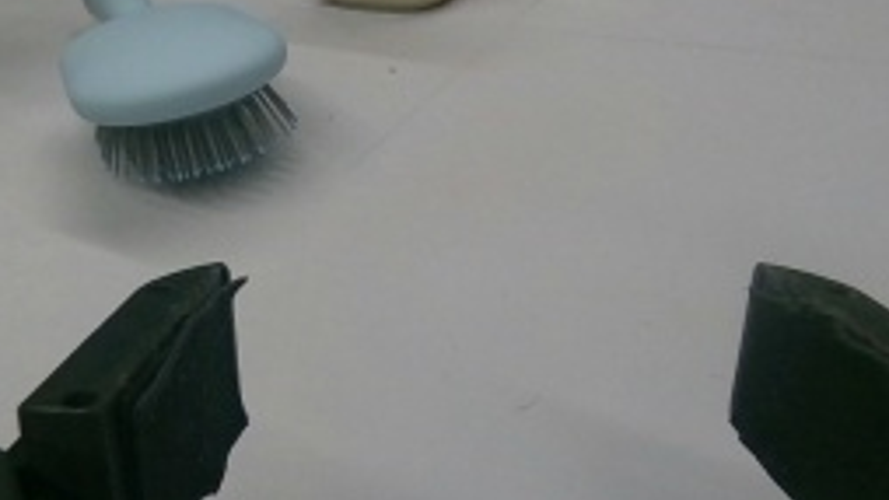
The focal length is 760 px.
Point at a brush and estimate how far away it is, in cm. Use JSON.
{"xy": [173, 68], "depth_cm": 22.0}
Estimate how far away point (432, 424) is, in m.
0.168
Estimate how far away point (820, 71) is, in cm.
28.0
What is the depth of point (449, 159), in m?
0.257
